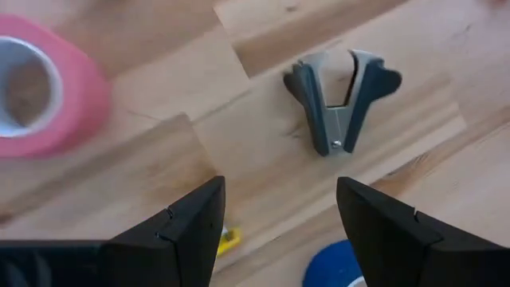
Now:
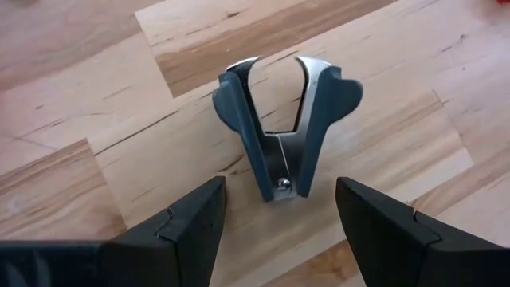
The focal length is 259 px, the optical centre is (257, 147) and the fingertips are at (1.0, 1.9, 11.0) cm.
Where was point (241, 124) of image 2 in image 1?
[311, 103]
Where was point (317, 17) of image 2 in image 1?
[356, 11]
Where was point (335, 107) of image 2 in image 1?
[377, 90]
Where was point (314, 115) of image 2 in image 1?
[361, 95]
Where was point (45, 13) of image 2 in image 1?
[141, 10]
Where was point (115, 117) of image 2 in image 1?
[205, 95]
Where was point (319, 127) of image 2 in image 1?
[364, 103]
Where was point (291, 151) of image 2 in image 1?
[342, 120]
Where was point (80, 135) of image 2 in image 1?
[179, 109]
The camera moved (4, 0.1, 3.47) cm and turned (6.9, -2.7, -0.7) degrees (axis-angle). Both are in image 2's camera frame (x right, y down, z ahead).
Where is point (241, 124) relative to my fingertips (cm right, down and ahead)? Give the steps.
In image 1: (311, 103)
Lens distortion: small
With the camera's turn undone = (311, 103) rotated by (-6.9, 2.7, 0.7) degrees = (323, 135)
Parallax in x = 323 - 241 = 82 px
Pixels from centre = 323 - 257 = 66 px
Depth = (focal length * move right - pixels from centre * move ahead) / parallax = (259 * 4 - 66 * 3.47) / 82 = (1036 - 229.02) / 82 = 806.98 / 82 = 9.8 cm
Right of the camera = (x - centre x) * depth / focal length = (241 - 257) * 9.8 / 259 = -0.6 cm
Down from the camera = (y - centre y) * depth / focal length = (124 - 147) * 9.8 / 259 = -0.9 cm
Offset = (right, down, depth) - fingertips = (-0.6, -0.9, 9.8) - (1.0, 1.9, 11.0) = (-1.6, -2.8, -1.2) cm
Between the fingers? no
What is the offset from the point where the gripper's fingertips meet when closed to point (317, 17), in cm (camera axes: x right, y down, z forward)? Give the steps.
In image 1: (356, 11)
Lens distortion: small
With the camera's turn undone = (356, 11) rotated by (-6.9, 2.7, 0.7) degrees = (366, 48)
Parallax in x = 366 - 317 = 49 px
Pixels from centre = 366 - 257 = 109 px
Depth = (focal length * move right - pixels from centre * move ahead) / parallax = (259 * 4 - 109 * 3.47) / 49 = (1036 - 378.23) / 49 = 657.77 / 49 = 13.4 cm
Right of the camera = (x - centre x) * depth / focal length = (317 - 257) * 13.4 / 259 = 3.1 cm
Down from the camera = (y - centre y) * depth / focal length = (17 - 147) * 13.4 / 259 = -6.7 cm
Offset = (right, down, depth) - fingertips = (3.1, -6.7, 13.4) - (1.0, 1.9, 11.0) = (2.1, -8.6, 2.4) cm
Between the fingers? no
